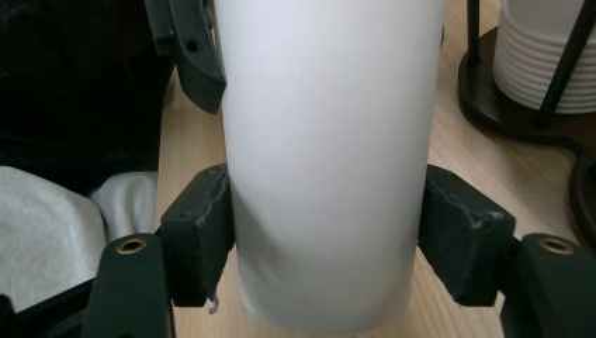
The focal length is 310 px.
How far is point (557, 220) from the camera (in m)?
0.155
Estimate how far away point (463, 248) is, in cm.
7.1
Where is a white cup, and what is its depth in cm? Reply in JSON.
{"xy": [329, 59], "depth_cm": 6.3}
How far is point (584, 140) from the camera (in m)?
0.159
